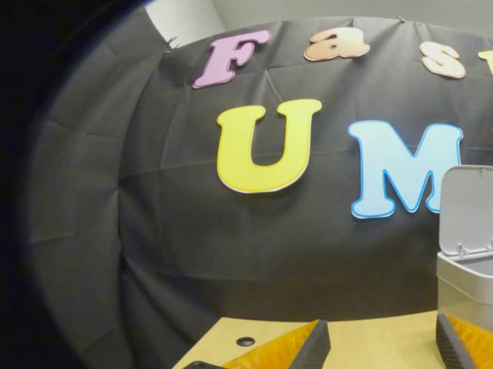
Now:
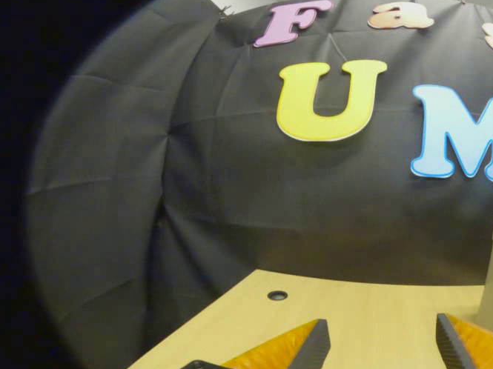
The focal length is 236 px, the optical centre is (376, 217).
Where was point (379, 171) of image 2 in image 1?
[321, 216]
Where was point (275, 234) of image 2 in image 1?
[232, 285]
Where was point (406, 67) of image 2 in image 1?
[342, 103]
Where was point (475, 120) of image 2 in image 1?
[412, 153]
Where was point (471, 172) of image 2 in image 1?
[412, 207]
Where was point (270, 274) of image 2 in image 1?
[235, 321]
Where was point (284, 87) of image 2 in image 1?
[222, 134]
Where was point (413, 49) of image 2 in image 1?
[348, 81]
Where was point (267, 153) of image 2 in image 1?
[212, 205]
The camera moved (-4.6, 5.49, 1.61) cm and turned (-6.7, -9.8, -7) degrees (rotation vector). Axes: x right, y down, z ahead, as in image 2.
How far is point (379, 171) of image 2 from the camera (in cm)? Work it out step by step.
In image 1: (321, 216)
Lens distortion: too large to triangulate
Depth by eye ≈ 68.6 cm
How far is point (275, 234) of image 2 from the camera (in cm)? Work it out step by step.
In image 1: (232, 285)
Lens distortion: too large to triangulate
Depth by eye ≈ 72.4 cm
